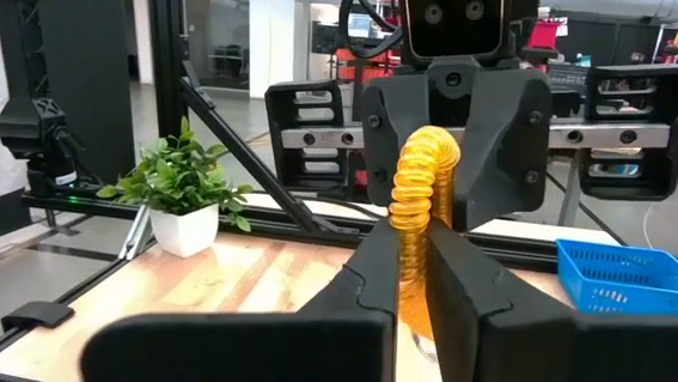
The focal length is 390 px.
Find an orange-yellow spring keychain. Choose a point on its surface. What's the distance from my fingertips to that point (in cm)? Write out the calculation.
Where the fingertips would meet: pixel (408, 234), depth ≈ 10.9 cm
Orange-yellow spring keychain: pixel (429, 156), depth ≈ 10.3 cm
Forward = object depth − fingertip depth = 10.3 − 10.9 = -0.6 cm
Right of the fingertips ≈ 0.5 cm
Down from the fingertips ≈ -2.2 cm
Total distance = √(forward² + right² + down²) = √((-0.6)² + 0.5² + (-2.2)²) = 2.3 cm
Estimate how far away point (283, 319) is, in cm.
3.6
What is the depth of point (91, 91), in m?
2.34
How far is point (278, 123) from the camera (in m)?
0.20
